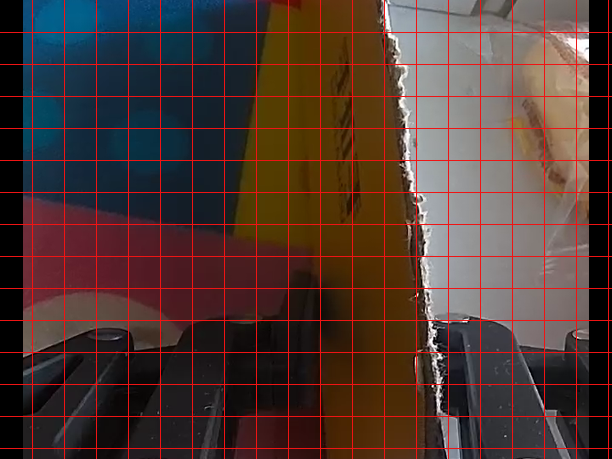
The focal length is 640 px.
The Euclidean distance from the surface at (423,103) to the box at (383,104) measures 0.100 metres.
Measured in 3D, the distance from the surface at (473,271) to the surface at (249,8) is 0.123 metres.
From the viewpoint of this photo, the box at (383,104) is 0.110 metres away.
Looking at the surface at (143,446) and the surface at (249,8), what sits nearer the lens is the surface at (143,446).
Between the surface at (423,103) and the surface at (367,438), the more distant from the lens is the surface at (423,103).
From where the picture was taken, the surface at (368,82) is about 0.122 metres away.
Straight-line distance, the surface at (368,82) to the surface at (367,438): 0.067 metres.
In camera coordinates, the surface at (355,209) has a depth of 0.123 metres.
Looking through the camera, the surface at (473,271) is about 0.178 metres away.
